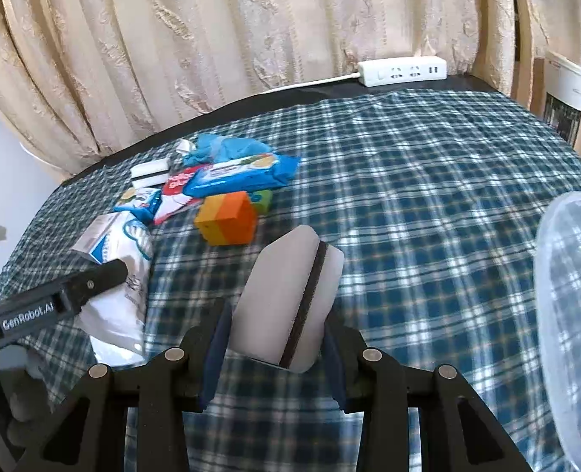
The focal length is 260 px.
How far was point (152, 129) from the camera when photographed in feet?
1.61

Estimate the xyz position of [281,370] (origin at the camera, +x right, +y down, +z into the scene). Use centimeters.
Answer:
(-0.4, 7.8, 13.8)

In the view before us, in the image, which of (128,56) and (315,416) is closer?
(315,416)

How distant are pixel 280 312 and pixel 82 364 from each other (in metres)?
0.21

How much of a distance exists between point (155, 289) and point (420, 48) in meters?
0.57

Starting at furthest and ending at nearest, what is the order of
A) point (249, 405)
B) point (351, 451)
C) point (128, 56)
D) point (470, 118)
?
point (128, 56), point (470, 118), point (249, 405), point (351, 451)

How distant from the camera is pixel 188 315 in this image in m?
0.18

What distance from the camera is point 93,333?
14.7cm

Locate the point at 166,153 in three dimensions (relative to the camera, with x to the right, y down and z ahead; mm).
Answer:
(-213, -145, 404)

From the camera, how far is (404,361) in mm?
124

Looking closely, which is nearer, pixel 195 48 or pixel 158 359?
pixel 158 359

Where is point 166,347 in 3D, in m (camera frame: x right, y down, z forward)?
(-0.089, 0.081, 0.162)

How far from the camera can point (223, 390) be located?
135 millimetres

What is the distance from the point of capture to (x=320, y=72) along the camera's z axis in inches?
16.76

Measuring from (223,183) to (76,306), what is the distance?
150 millimetres

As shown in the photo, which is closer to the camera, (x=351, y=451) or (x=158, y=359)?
(x=158, y=359)

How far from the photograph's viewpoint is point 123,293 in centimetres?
16.6

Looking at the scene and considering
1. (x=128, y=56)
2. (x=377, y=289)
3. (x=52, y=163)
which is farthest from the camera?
(x=52, y=163)

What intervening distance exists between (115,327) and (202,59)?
1.523 feet

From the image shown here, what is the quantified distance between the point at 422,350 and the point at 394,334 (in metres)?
0.02

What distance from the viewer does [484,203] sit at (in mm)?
176

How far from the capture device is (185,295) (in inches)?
7.50

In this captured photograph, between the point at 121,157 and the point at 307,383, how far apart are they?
0.59 m
